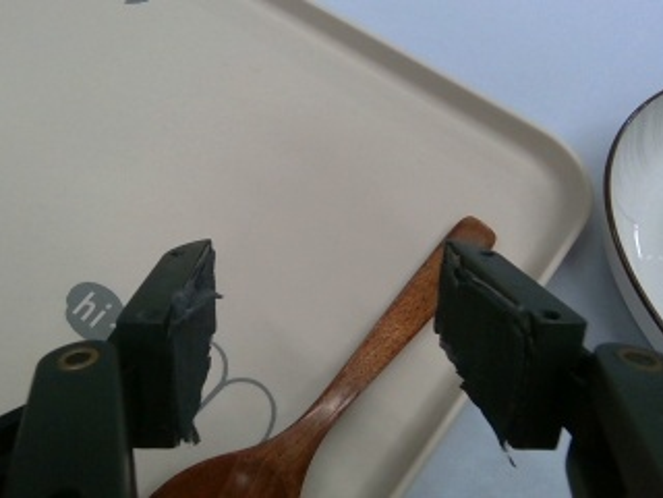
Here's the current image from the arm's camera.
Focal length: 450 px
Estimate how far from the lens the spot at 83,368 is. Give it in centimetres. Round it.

6

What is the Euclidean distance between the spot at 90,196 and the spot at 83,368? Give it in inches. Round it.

6

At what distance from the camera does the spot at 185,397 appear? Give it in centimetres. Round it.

8

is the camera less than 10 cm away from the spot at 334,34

nope

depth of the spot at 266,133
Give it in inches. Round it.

8

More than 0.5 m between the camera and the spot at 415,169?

nope

